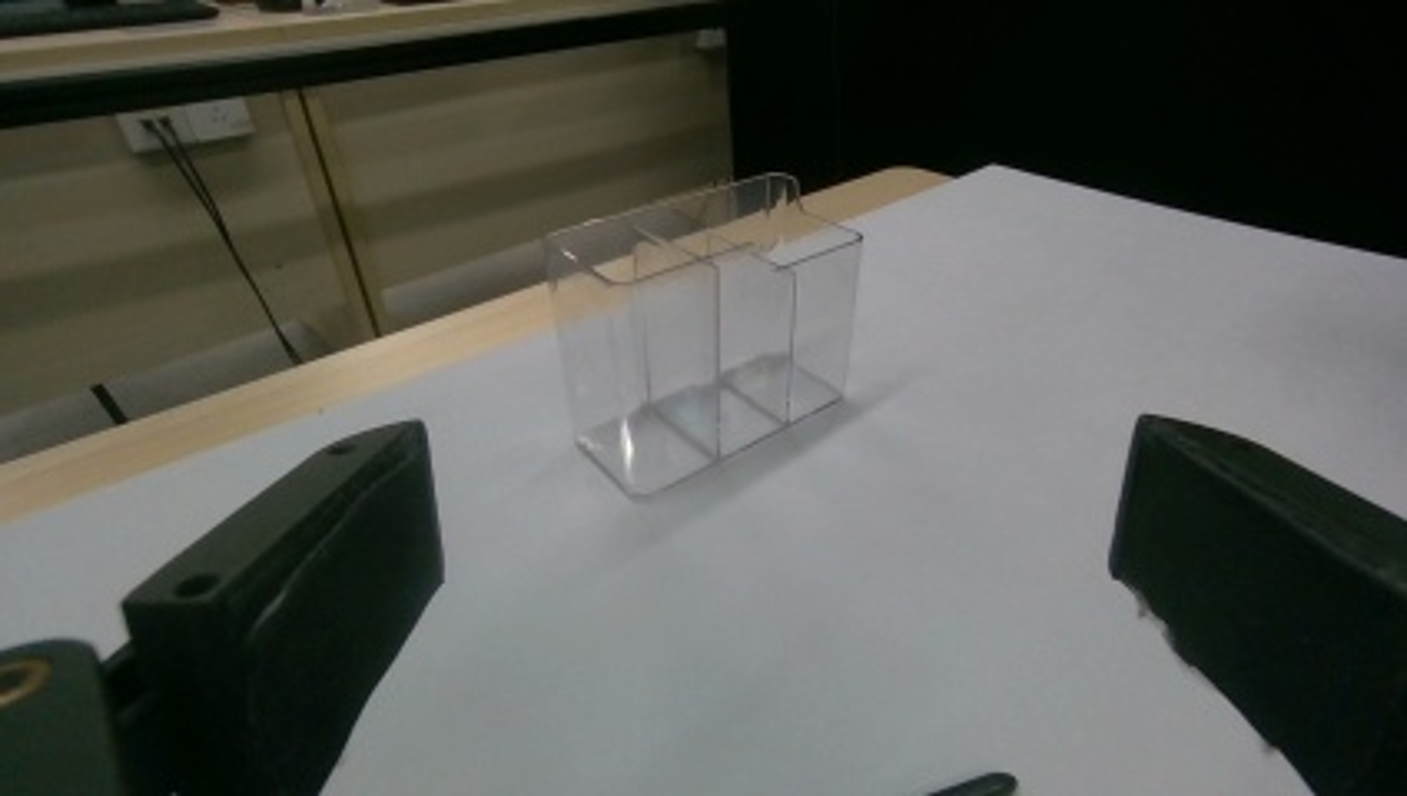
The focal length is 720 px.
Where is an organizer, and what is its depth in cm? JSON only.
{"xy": [701, 283], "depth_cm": 26.5}
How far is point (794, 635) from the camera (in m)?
0.244
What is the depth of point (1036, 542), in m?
0.277
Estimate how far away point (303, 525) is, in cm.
6.6
